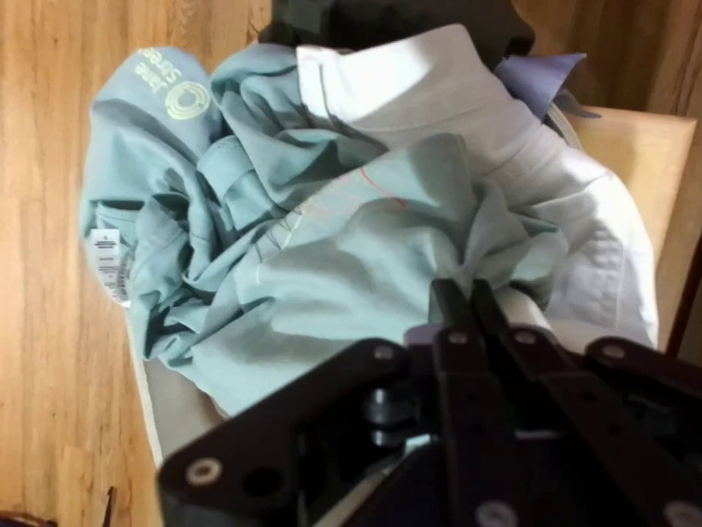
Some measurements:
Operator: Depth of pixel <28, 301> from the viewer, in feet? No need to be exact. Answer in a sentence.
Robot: Pixel <28, 301> sits about 5 feet away.
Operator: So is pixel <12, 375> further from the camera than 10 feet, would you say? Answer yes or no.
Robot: No
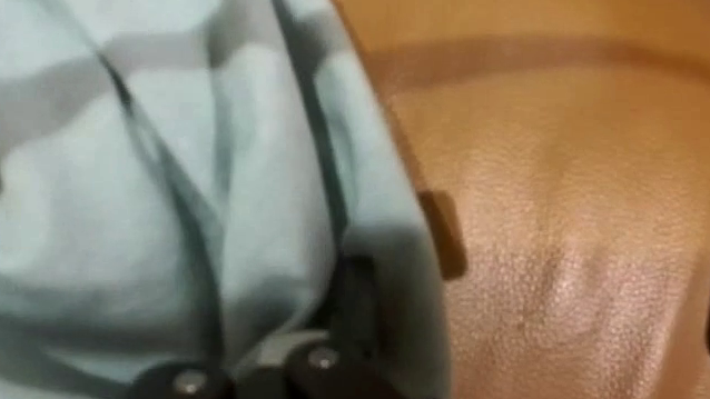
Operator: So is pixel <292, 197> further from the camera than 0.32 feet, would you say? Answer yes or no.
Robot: Yes
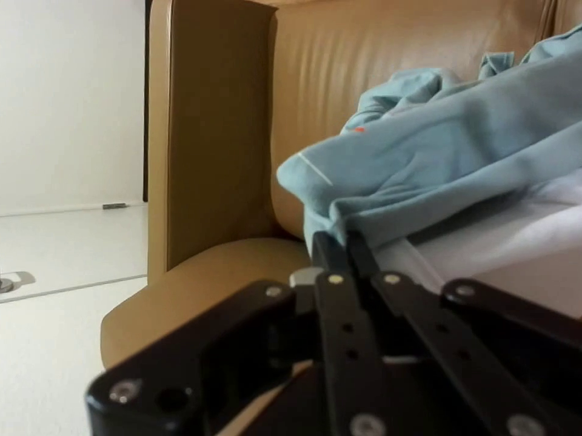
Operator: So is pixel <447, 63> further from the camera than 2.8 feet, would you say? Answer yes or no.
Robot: No
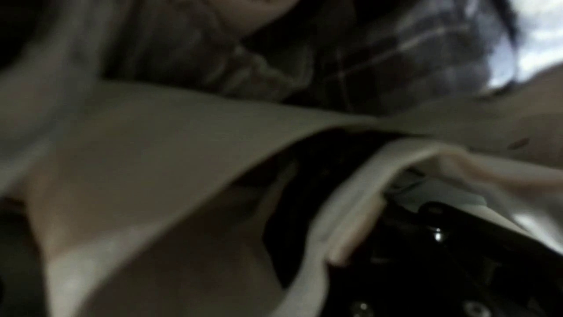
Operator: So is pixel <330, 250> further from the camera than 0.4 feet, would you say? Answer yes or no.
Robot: No
